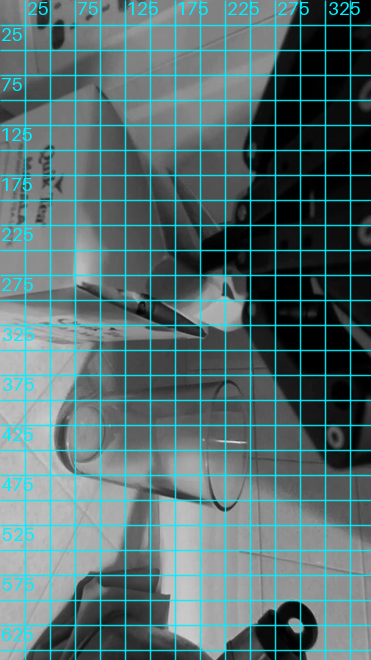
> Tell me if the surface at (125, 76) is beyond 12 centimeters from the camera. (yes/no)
yes
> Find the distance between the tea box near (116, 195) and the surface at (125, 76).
approx 10.8 centimeters
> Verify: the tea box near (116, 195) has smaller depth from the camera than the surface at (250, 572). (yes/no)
yes
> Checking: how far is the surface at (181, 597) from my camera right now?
That's 44.0 centimeters.
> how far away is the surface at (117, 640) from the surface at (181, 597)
Best guess: 18.5 centimeters.
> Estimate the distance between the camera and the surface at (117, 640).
It's roughly 28.1 centimeters from the lens.
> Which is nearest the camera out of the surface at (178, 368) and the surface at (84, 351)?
It looks like the surface at (84, 351) is nearer.
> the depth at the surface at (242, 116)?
26.8 centimeters.
